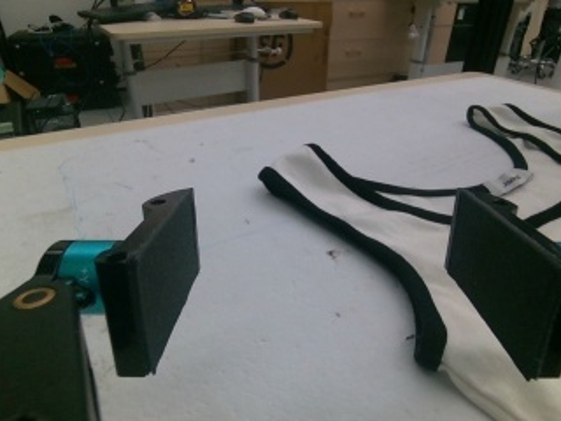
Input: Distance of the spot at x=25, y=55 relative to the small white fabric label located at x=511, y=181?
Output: That's roughly 2.511 m.
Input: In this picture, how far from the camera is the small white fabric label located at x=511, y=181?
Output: Roughly 0.283 m from the viewpoint.
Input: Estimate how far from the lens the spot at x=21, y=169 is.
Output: About 0.293 m from the camera.
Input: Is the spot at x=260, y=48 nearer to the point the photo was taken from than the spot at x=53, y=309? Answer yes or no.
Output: No.
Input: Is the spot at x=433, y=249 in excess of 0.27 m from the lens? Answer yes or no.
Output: No.
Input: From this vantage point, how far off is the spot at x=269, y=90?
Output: 2.281 m or so.
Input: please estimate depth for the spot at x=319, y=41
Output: It's roughly 2.298 m from the lens.
